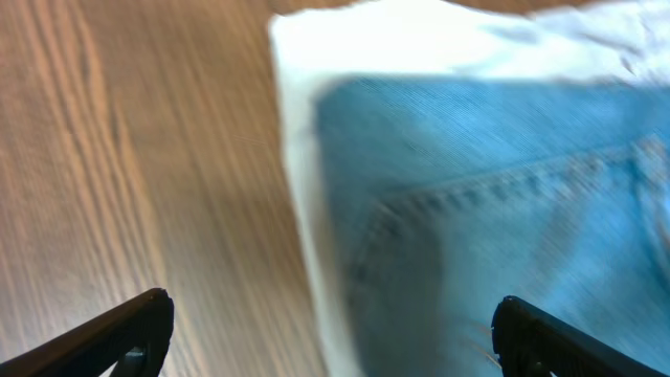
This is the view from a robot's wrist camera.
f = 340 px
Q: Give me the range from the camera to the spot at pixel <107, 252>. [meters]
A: 0.201 meters
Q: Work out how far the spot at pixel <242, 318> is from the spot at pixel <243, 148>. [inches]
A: 4.0 inches
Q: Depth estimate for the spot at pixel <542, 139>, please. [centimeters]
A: 21.9 centimeters
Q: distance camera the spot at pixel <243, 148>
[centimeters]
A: 21.2 centimeters
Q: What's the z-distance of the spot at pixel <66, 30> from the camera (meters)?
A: 0.217 meters
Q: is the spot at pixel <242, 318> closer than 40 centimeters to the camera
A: Yes
